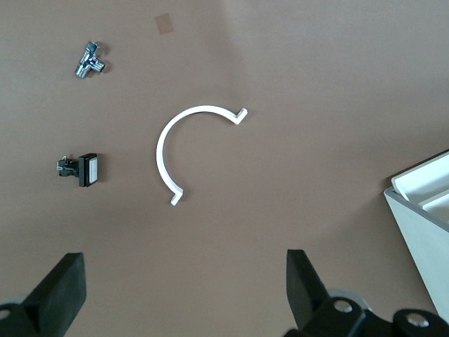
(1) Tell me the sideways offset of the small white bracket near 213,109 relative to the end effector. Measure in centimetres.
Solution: Roughly 1.6 cm right.
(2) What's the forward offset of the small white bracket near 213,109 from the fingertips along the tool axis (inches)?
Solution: 15.8 in.
